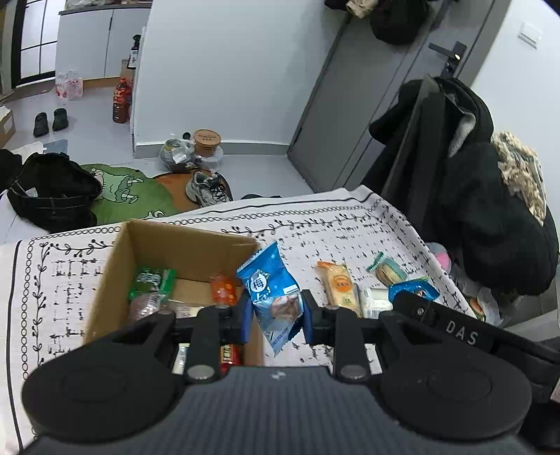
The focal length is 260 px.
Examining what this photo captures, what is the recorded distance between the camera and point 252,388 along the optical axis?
0.177ft

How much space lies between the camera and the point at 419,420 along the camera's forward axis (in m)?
0.038

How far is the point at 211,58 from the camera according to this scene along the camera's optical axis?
38.22 inches

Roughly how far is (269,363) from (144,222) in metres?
0.215

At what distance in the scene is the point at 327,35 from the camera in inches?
41.32

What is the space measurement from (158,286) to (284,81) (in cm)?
128.5

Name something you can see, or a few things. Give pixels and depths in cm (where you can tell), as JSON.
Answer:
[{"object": "black bag", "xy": [53, 193]}, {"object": "green mat", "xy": [130, 196], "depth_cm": 96.2}, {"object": "open cardboard box", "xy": [189, 249], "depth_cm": 28.1}, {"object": "blue plum snack packet", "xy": [277, 298], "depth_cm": 13.1}, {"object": "shoe", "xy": [205, 187], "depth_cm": 99.2}]

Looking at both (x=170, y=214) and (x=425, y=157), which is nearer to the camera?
(x=425, y=157)

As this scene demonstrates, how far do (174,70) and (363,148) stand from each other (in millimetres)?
946

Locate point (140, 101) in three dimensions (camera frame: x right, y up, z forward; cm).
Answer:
(-64.3, 61.7, 98.7)

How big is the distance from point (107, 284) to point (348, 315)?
219 mm

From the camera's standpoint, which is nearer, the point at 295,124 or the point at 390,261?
the point at 390,261

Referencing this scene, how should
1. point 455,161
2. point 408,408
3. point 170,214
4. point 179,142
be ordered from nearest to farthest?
point 408,408
point 455,161
point 170,214
point 179,142

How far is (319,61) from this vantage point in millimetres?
1170

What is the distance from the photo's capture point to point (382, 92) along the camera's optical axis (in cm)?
95.6

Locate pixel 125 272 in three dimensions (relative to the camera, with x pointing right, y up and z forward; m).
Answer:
(-0.169, -0.044, 0.254)

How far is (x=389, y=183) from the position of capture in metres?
0.567

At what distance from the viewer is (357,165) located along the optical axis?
116.1cm
